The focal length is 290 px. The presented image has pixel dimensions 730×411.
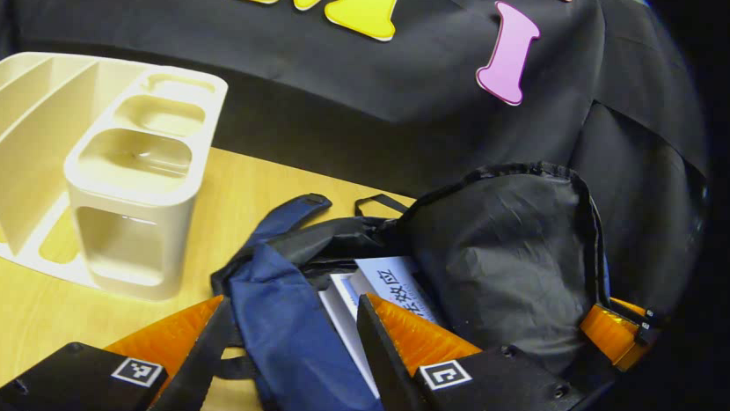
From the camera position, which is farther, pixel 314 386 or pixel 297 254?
pixel 297 254

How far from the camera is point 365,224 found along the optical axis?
0.380 m

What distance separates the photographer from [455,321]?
24.9 centimetres

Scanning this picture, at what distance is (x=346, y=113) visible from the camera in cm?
52.4

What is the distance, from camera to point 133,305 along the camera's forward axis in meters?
0.180

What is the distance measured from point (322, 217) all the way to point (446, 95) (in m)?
0.390

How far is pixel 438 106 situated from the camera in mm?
555

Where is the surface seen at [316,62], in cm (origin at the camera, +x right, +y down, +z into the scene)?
(-7.7, -29.6, 44.3)

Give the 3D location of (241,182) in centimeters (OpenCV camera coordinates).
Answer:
(-21.8, -4.5, 45.6)

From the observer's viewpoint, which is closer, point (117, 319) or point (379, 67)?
point (117, 319)

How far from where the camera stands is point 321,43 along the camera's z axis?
1.393 feet

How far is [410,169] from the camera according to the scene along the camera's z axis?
2.156 feet

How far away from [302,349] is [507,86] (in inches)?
26.78

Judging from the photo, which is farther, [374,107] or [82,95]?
[374,107]

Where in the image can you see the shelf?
(95,177)

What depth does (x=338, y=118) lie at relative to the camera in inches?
20.72

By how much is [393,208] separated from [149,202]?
1.613 ft

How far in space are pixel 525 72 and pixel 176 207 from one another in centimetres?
73.5
